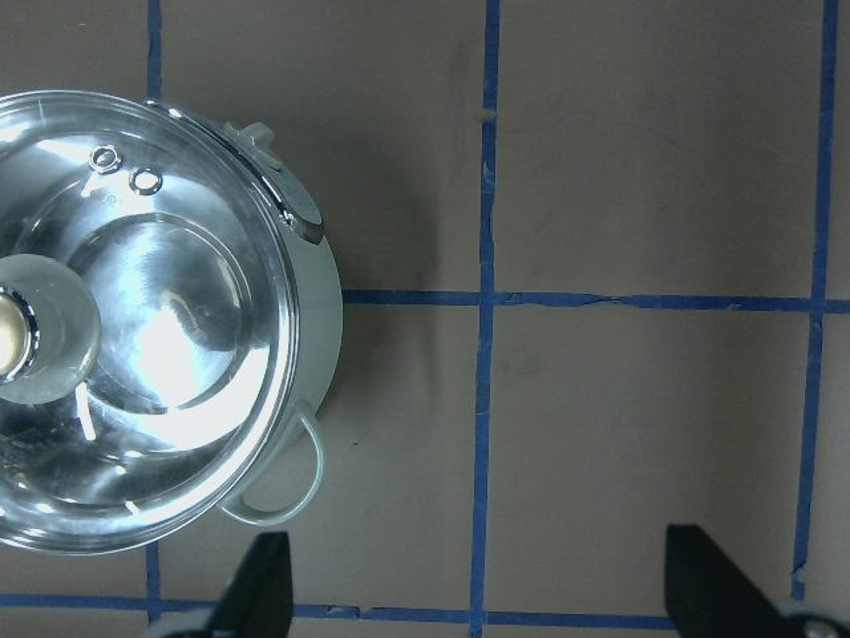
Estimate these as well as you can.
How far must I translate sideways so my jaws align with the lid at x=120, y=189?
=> left by 19.0 centimetres
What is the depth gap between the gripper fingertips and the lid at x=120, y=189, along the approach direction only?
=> 20.8 centimetres
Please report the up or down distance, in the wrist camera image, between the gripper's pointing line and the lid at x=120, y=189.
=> up by 11.0 centimetres
